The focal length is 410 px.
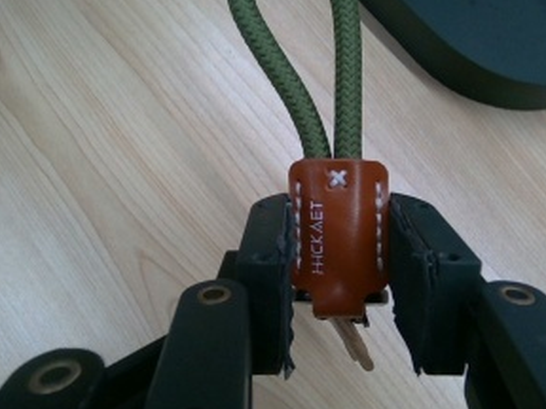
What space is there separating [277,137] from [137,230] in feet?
0.289

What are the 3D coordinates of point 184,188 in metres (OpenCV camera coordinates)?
(-0.046, -0.009, 0.222)

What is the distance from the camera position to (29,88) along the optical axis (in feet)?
0.789

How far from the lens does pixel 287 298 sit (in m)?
0.081

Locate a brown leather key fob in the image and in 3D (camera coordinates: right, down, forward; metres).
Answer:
(338, 235), at (0.015, 0.007, 0.094)

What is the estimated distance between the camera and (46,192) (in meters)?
0.227

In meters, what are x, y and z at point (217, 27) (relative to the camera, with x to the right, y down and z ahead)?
(-0.032, -0.102, 0.239)

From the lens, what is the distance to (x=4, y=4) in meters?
0.252

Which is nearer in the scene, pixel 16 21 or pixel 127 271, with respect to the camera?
pixel 127 271

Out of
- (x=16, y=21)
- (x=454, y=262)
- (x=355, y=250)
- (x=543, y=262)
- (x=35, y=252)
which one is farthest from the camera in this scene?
(x=16, y=21)

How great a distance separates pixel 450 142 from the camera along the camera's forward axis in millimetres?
216

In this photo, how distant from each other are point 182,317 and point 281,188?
0.155m

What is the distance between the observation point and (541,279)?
198 mm

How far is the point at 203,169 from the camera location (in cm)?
22.3

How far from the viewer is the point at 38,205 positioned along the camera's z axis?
226mm

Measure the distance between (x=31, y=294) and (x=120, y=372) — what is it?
18.2 cm

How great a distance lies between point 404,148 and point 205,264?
0.397 feet

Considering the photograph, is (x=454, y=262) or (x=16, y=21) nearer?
(x=454, y=262)
